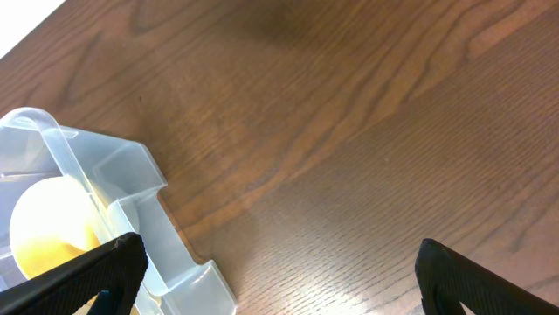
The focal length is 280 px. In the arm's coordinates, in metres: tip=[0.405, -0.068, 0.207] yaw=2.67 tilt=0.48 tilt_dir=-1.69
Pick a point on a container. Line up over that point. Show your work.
Container: at (31, 150)
Going straight down, the gripper lands at: (312, 192)
Error right in the picture ≈ -0.245 m
Error up in the picture ≈ 0.041 m
Picture right, in the arm's axes = (cos(yaw), sin(yaw)) = (cos(2.67), sin(2.67)) = (-0.891, 0.454)
Picture up, in the arm's axes = (-sin(yaw), cos(yaw)) = (-0.454, -0.891)
Move = error right * picture right + error up * picture up = -0.245 * (-0.891, 0.454) + 0.041 * (-0.454, -0.891) = (0.200, -0.148) m
New position = tip + move = (0.405, -0.068) + (0.200, -0.148) = (0.605, -0.216) m
Distance to move = sqrt(0.200^2 + (-0.148)^2) = 0.249 m
Lined up before the move (within 0.02 m)? 0.249 >= 0.02, so no
